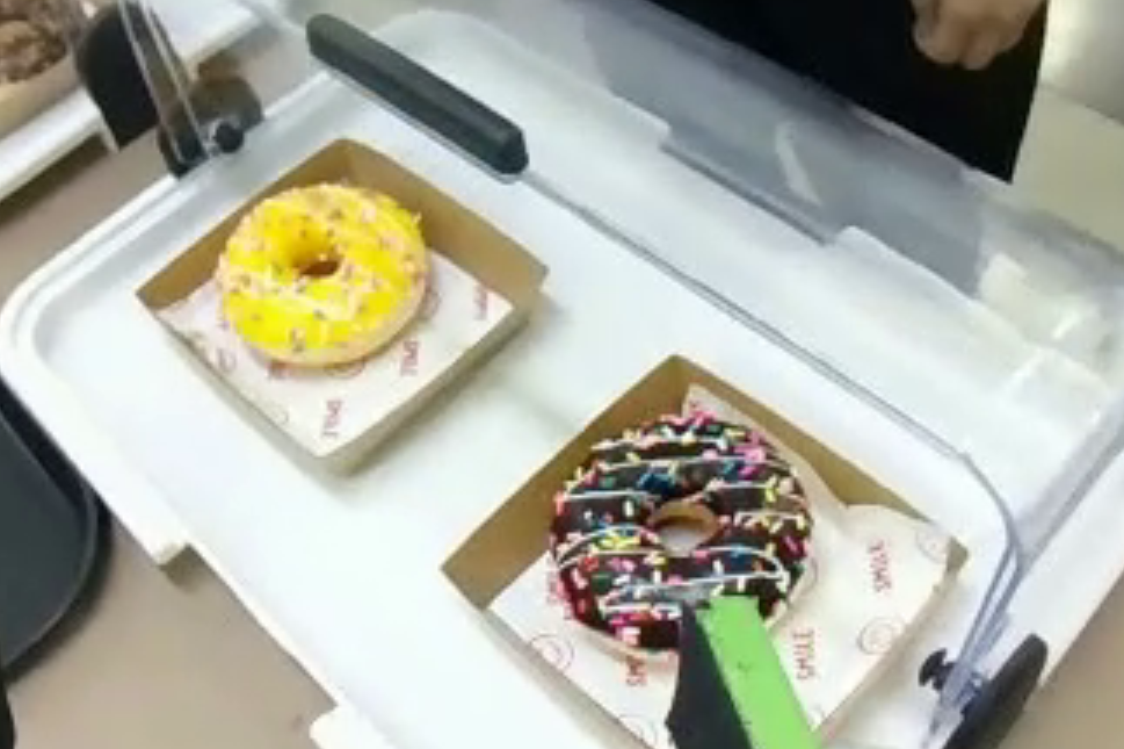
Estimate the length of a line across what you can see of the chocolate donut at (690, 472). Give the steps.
True size ≈ 9.1 cm
Edge pixels: (557, 571), (801, 487)
Apparent size = sqrt((801 - 557)^2 + (571 - 487)^2) = 258 px
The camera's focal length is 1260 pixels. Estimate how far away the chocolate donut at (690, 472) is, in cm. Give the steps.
Depth = focal length * true size / apparent size = 1260 * 9.1 / 258 = 44.4 cm
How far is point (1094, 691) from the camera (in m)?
0.39
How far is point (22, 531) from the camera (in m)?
0.52
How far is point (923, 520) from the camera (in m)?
0.42
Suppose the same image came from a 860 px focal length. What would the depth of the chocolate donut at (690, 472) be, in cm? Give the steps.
Depth = focal length * true size / apparent size = 860 * 9.1 / 258 = 30.3 cm
